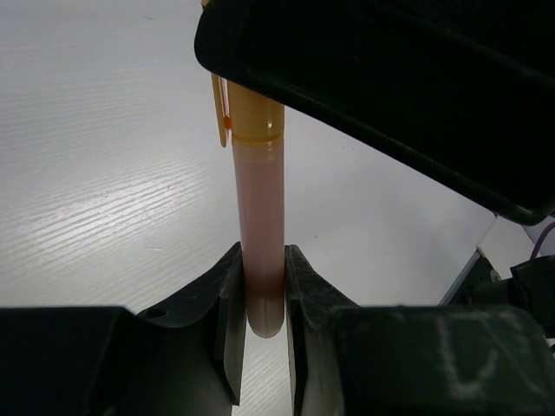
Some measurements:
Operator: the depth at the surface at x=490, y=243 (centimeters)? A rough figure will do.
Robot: Approx. 57 cm
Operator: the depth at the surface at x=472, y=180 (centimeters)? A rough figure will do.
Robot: Approx. 7 cm
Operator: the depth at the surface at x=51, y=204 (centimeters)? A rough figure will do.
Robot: Approx. 24 cm
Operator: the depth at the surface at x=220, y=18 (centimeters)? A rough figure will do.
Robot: Approx. 7 cm
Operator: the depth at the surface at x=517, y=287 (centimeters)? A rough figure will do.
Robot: Approx. 40 cm
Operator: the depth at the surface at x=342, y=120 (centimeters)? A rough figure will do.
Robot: Approx. 7 cm
